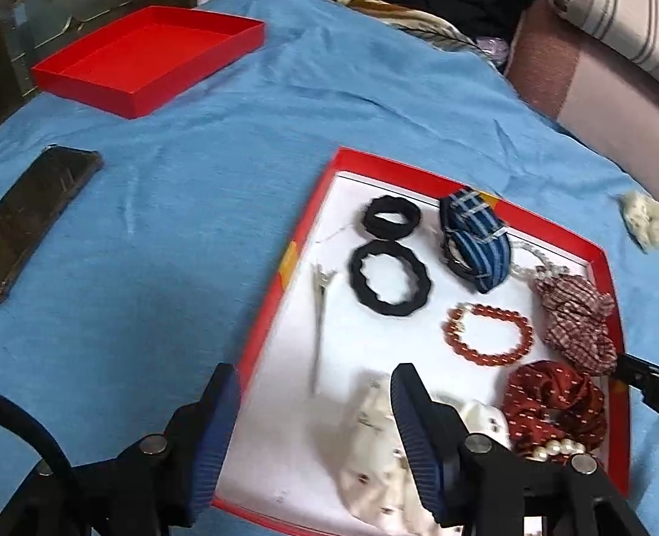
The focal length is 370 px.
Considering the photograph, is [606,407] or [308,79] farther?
[308,79]

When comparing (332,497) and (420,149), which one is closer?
(332,497)

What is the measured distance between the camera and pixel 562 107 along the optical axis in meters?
0.493

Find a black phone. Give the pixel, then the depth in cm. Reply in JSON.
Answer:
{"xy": [28, 223], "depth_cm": 21.9}

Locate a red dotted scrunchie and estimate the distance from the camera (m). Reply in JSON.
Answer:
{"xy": [552, 407], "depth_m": 0.188}

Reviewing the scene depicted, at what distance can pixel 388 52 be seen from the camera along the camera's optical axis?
0.452 metres

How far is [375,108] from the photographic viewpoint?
0.373m

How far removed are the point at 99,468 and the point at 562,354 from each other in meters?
0.276

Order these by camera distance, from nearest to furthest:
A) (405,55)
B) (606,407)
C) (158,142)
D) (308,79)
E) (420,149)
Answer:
(606,407), (158,142), (420,149), (308,79), (405,55)

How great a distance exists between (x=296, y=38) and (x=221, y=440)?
50.5 cm

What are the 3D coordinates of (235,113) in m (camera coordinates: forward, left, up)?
(0.331, 0.091, 0.151)

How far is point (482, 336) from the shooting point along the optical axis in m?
0.230

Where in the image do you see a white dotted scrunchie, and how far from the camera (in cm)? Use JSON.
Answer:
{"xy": [384, 452], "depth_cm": 15.9}

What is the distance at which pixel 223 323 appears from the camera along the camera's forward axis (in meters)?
0.212

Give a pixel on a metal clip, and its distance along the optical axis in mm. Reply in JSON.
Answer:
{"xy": [320, 319], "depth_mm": 220}

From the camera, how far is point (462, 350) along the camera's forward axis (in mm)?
222

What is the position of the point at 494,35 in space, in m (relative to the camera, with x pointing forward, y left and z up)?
(0.531, -0.304, 0.426)

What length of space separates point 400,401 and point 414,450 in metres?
0.018

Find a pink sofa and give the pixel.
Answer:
[621, 96]

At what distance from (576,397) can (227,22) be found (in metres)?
0.576

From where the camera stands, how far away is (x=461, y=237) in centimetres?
23.1

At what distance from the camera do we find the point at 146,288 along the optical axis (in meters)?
0.216

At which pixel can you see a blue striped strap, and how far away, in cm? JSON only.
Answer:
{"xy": [474, 247], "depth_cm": 22.7}
